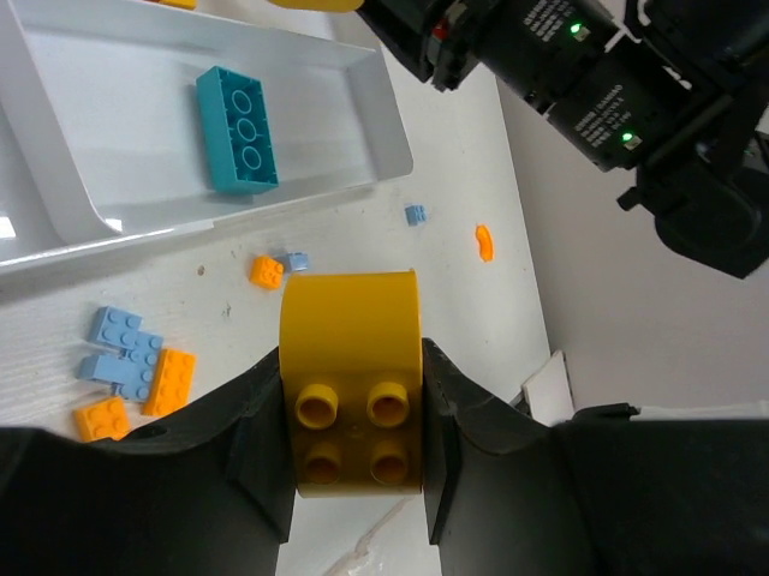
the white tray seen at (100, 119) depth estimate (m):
0.218
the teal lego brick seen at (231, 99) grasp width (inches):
1.4
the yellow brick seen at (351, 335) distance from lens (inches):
4.3
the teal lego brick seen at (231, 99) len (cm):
6.7
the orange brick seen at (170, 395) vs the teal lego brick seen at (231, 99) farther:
teal lego brick
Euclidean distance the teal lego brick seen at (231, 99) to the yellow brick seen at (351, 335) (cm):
20.3
